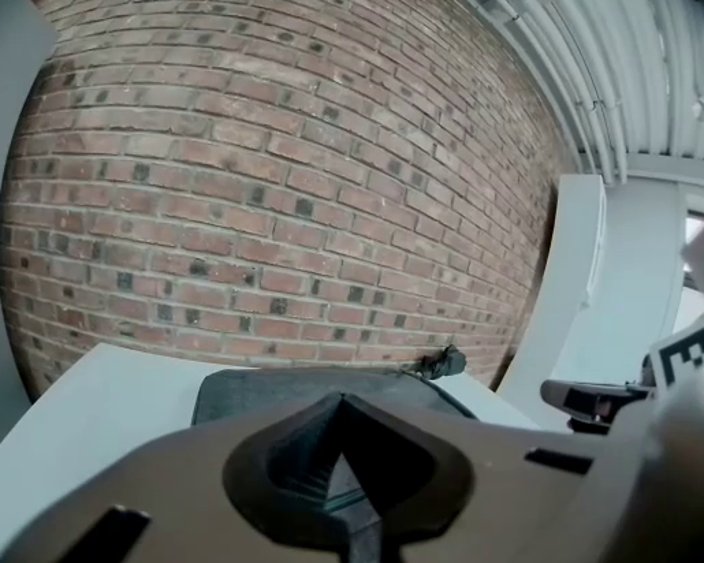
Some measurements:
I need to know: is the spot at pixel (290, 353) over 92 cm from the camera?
No.
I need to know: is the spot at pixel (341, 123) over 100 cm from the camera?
No.
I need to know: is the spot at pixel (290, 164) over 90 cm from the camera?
No.
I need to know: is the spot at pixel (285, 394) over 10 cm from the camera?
Yes.
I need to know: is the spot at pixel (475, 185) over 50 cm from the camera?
Yes.
